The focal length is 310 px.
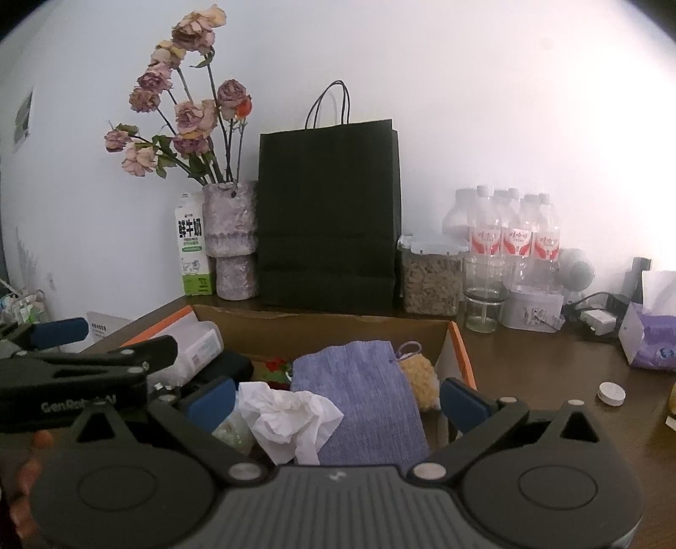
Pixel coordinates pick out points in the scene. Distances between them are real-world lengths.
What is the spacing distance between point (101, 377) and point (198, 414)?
0.04 metres

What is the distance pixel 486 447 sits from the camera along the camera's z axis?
0.204 feet

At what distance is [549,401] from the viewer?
0.927 ft

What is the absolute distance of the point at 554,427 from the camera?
64mm

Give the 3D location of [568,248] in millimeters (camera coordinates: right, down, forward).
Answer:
(468, -115, 508)

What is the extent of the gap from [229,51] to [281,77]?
7.29 inches

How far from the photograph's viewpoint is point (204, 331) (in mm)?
319

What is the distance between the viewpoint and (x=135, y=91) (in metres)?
0.43

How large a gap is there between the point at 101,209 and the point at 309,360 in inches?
41.43

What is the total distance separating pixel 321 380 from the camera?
25.4cm

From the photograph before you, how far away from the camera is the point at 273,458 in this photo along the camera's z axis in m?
0.20

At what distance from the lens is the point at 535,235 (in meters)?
0.49

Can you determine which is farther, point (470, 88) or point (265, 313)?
point (470, 88)

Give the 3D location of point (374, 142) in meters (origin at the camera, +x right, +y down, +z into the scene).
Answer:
(0.058, -0.259, 0.452)

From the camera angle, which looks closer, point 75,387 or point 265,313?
point 75,387

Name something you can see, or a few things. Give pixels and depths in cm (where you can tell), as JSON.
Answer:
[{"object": "crumpled white tissue", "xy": [292, 418], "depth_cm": 20.9}, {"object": "grain jar", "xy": [431, 275], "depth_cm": 50.5}, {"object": "white cap", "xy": [611, 393]}, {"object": "purple cloth", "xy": [359, 393], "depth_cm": 24.0}, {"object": "purple tissue pack", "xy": [651, 342]}]

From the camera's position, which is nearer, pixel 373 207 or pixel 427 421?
pixel 427 421

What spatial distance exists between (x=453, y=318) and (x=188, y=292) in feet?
1.88
